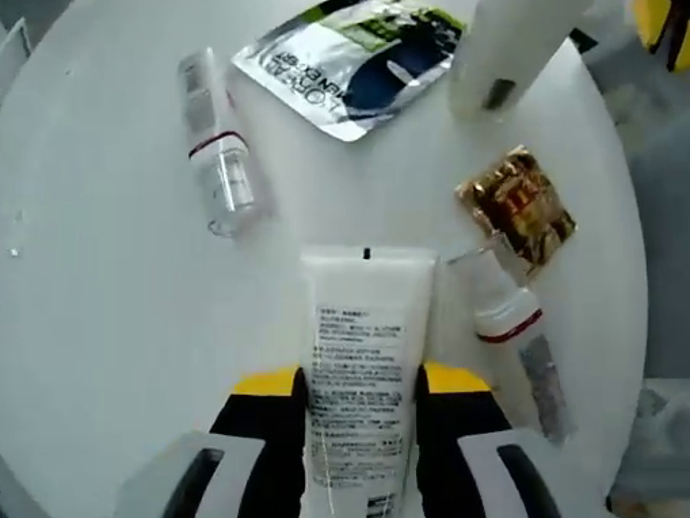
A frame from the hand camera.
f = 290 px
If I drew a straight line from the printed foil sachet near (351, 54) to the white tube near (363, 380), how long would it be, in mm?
Approx. 184 millimeters.

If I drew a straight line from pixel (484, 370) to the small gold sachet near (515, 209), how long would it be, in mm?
Approx. 89 millimeters.

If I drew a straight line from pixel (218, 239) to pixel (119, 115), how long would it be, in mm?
Approx. 156 millimeters.

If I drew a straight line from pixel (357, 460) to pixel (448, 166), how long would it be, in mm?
Approx. 153 millimeters.

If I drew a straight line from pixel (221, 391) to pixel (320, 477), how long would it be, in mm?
Approx. 67 millimeters.

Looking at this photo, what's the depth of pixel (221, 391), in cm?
Approx. 13.0 centimeters.

